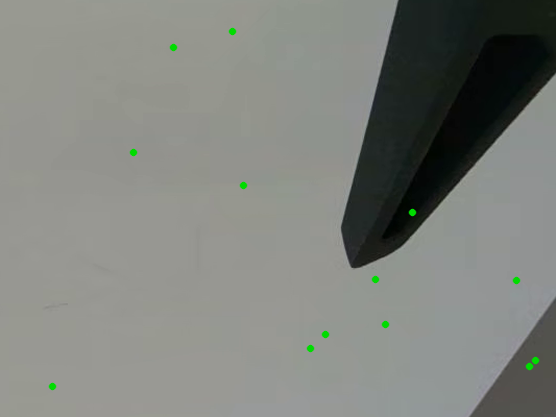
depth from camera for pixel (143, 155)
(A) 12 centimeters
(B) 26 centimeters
B
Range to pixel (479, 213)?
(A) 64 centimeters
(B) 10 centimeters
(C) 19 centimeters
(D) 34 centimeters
D
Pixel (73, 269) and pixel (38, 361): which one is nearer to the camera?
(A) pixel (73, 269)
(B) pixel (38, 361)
A
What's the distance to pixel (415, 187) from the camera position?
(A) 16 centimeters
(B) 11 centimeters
B
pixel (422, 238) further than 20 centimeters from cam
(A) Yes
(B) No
A
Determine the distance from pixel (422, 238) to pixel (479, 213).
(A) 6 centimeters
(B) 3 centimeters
B
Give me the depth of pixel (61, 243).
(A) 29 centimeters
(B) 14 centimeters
A
